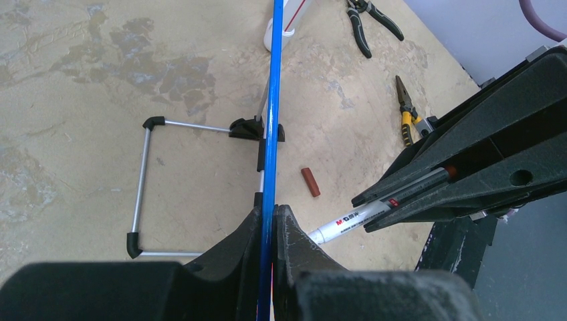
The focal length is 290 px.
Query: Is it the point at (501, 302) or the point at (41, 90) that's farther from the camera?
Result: the point at (501, 302)
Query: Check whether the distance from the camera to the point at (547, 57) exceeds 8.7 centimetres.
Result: yes
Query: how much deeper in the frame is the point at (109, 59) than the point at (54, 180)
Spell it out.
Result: six centimetres
